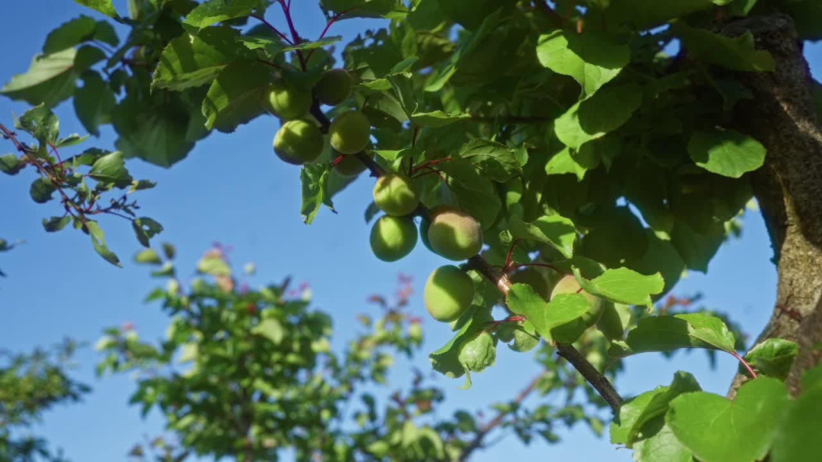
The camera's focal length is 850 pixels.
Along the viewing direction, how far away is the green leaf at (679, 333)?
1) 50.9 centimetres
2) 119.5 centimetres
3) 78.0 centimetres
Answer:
1
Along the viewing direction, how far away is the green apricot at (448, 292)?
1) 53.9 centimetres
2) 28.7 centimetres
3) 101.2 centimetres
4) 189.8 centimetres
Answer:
1
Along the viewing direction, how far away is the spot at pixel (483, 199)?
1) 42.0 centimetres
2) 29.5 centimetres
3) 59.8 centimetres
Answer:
3
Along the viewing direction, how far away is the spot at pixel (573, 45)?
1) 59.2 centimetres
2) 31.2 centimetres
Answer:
1
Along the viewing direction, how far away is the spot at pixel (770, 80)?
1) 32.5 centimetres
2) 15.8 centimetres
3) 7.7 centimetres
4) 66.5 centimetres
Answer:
4
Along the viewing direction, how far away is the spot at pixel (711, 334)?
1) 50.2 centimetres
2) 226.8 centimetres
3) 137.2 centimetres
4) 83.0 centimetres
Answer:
1
